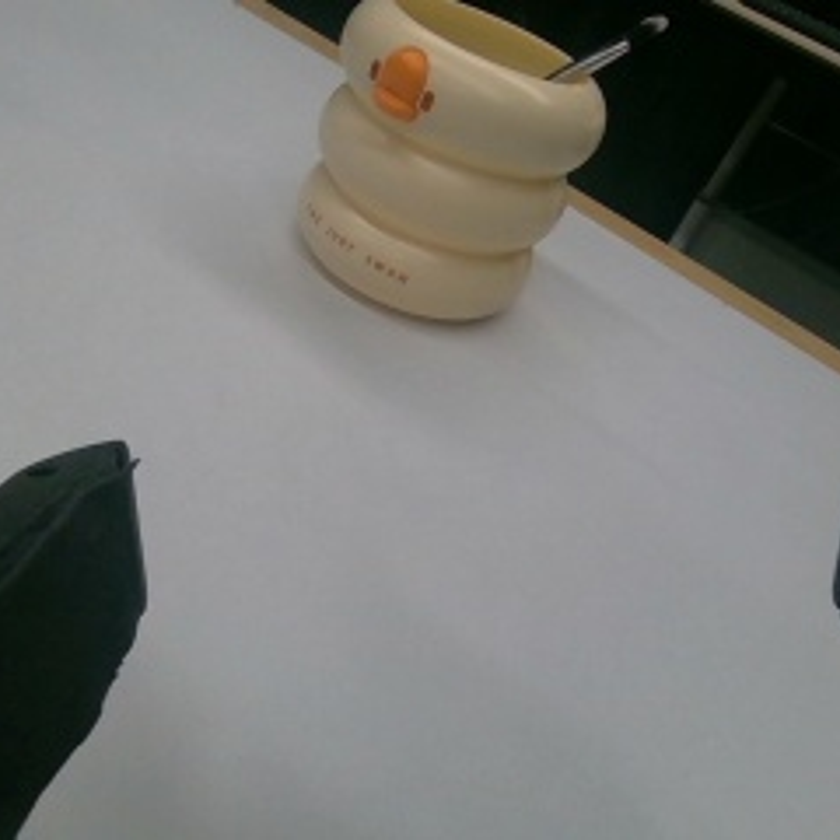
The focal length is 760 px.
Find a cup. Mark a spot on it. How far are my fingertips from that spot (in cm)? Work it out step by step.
Where the fingertips would meet: pixel (482, 464), depth ≈ 11.2 cm
Cup: pixel (456, 138), depth ≈ 25.3 cm
Ahead = object depth - fingertip depth = 25.3 - 11.2 = 14.1 cm
Right of the fingertips ≈ 0.3 cm
Down from the fingertips ≈ -10.0 cm
Distance = sqrt(ahead^2 + right^2 + down^2) = sqrt(14.1^2 + 0.3^2 + (-10.0)^2) = 17.3 cm
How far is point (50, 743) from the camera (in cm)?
7.0
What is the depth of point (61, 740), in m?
0.07
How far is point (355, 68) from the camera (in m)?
0.26
